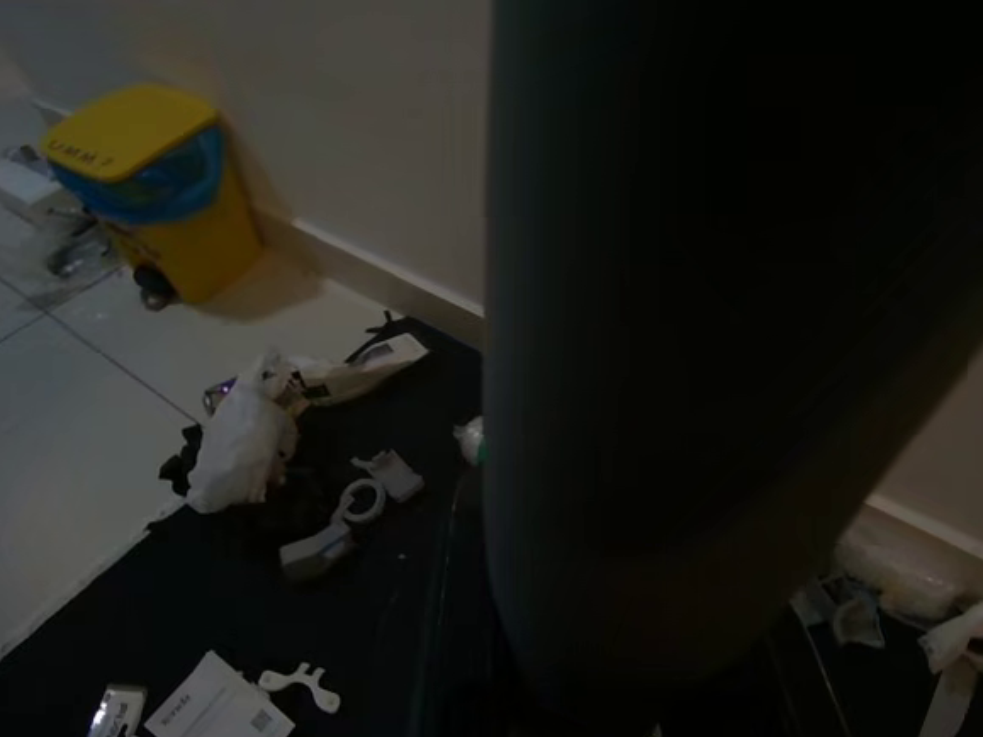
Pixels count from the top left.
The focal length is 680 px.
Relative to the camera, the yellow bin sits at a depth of 31 inches.
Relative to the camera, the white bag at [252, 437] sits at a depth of 25 inches.
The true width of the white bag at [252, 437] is 4 inches.
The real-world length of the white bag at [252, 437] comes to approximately 7 inches.
